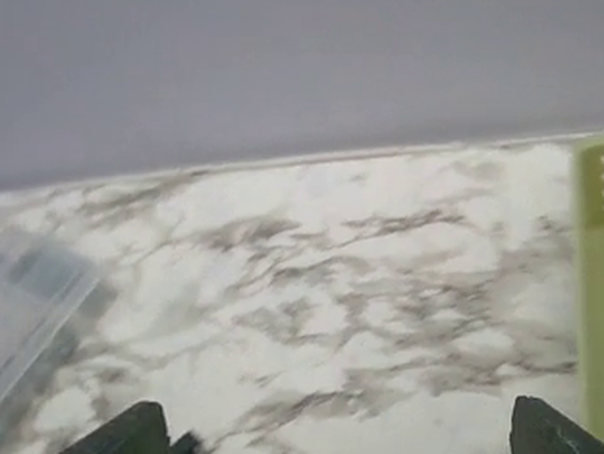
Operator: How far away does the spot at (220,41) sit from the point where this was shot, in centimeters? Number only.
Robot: 63.8
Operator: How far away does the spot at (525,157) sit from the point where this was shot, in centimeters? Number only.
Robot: 61.4
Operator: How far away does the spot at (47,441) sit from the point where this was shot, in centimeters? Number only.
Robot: 61.2
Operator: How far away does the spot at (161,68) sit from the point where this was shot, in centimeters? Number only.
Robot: 67.6
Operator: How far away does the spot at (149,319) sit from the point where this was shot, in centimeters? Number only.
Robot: 65.5
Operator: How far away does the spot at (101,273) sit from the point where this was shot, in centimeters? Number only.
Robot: 65.8
